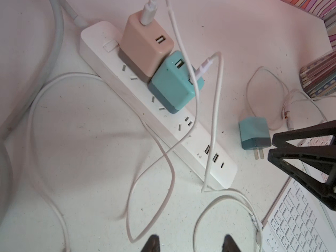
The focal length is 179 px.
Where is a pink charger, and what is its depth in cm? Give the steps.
Pixel: (145, 47)
Edges: (125, 62), (161, 26)
Size in the image = √((161 - 125)² + (62 - 26)²) = 51 px
True size ≈ 5.0 cm
Depth = focal length × true size / size in the image = 179 × 5.0 / 51 = 17.5 cm
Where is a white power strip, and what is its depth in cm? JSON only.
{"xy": [158, 116], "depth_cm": 19.7}
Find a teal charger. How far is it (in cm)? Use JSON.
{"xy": [175, 83], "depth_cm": 16.8}
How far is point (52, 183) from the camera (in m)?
0.16
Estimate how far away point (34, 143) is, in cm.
16.0
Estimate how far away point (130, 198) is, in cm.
18.9
